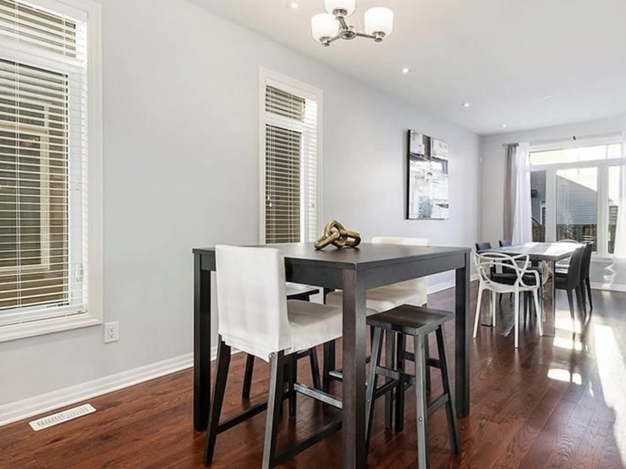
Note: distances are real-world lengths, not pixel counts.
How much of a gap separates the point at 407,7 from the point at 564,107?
143 inches

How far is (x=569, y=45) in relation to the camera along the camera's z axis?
3.37 m

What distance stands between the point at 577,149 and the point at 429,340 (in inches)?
194

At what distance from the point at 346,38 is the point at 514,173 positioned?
18.9ft

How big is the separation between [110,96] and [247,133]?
3.50 feet

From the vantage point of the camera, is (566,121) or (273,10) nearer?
(273,10)

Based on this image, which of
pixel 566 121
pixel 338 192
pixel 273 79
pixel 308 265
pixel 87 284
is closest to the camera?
pixel 308 265

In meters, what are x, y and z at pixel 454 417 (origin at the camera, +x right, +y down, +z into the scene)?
(0.64, 0.82, 1.84)

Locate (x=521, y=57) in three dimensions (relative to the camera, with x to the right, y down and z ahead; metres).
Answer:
(1.99, -1.69, 3.70)

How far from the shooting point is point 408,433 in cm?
206

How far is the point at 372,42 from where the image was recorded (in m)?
3.55

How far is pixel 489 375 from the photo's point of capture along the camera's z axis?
276 cm

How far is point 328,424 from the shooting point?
2067mm

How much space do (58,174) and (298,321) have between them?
1.74 metres

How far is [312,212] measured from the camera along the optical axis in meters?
4.01

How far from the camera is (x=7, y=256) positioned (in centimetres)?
236

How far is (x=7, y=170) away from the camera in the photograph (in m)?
2.33

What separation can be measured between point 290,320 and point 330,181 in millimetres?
2588

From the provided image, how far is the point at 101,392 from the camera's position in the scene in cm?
266

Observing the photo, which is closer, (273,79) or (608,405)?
(608,405)

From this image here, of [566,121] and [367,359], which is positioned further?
[566,121]

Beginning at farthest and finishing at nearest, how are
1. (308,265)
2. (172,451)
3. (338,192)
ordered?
(338,192), (172,451), (308,265)

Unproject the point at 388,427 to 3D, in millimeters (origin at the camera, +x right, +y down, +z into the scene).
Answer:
(395, 984, 2126)
